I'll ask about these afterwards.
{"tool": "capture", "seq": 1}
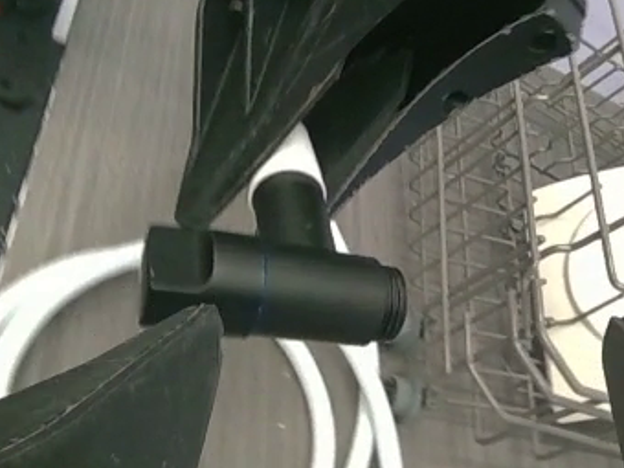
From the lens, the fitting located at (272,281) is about 16.8 cm away.
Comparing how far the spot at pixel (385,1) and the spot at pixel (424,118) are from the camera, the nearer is the spot at pixel (385,1).
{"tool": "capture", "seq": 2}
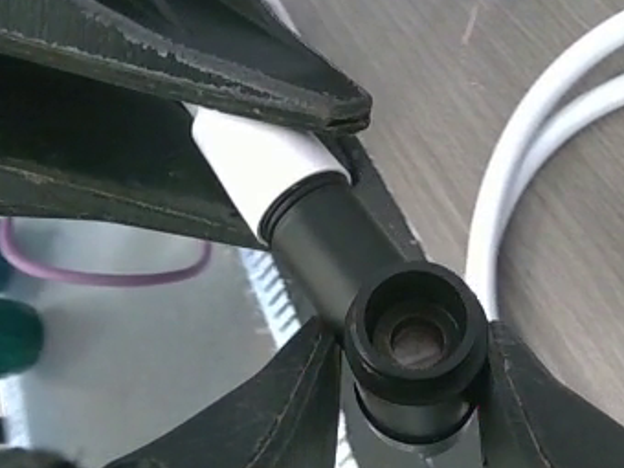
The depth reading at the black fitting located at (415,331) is 12.5 cm.
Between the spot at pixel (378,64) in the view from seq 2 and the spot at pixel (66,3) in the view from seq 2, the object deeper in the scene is the spot at pixel (378,64) in the view from seq 2.
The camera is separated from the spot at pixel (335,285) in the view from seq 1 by 17.2 cm.
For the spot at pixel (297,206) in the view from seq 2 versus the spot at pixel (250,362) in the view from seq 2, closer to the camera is the spot at pixel (297,206) in the view from seq 2.
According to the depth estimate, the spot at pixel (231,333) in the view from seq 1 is 17.1 cm from the camera.
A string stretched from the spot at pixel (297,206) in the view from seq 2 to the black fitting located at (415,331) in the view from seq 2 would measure 3.2 cm.
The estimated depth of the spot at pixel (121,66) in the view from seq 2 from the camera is 13.1 cm.
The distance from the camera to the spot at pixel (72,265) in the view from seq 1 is 41.9 cm.
